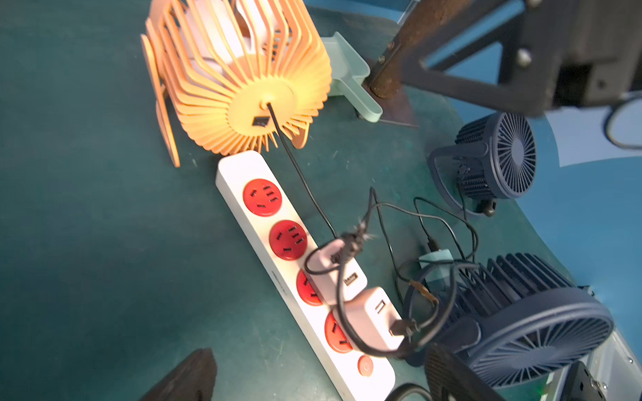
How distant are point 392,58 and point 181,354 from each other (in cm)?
40.5

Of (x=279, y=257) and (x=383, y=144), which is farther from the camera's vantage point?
(x=383, y=144)

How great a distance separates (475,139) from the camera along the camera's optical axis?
342 mm

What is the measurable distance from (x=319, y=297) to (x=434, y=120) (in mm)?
400

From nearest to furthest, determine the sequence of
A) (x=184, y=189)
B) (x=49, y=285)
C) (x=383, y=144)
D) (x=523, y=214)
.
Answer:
(x=49, y=285) < (x=184, y=189) < (x=383, y=144) < (x=523, y=214)

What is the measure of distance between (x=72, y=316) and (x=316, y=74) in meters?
0.230

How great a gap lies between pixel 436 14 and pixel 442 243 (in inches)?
10.85

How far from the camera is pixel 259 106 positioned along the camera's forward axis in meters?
0.183

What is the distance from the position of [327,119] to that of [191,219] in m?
0.206

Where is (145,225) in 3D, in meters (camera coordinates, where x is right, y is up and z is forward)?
(-0.140, -0.019, 0.186)

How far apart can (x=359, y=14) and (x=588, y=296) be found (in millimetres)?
518

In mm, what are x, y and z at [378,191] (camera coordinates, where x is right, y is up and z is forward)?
(77, 11, 313)

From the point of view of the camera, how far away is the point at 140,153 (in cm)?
20.4

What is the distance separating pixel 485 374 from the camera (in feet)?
0.655

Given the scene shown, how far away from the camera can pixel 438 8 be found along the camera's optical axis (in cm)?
28.1

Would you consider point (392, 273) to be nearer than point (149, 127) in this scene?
No

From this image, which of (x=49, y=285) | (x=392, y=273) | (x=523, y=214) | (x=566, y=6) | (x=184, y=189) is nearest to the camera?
(x=566, y=6)

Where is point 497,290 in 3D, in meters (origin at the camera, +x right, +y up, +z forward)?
(0.146, -0.070, 0.189)

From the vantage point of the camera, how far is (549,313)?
0.521ft

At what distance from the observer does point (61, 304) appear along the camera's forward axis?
0.151 metres

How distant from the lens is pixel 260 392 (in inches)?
7.03

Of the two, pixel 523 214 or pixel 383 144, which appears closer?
pixel 383 144

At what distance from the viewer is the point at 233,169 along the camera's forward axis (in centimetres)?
20.5
